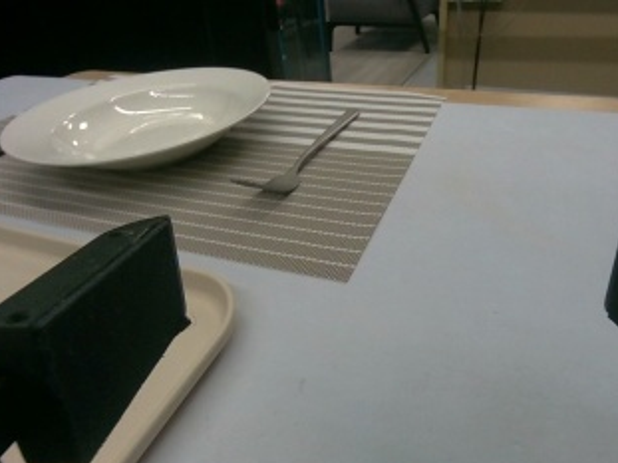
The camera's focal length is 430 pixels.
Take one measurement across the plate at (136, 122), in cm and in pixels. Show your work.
Real size: about 19.6 cm
Edges: (0, 141), (262, 104)
Size in pixels = sqrt((262 - 0)^2 + (141 - 104)^2) = 265 px
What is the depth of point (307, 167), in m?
0.34
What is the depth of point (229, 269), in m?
0.24
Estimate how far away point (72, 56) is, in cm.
99.1
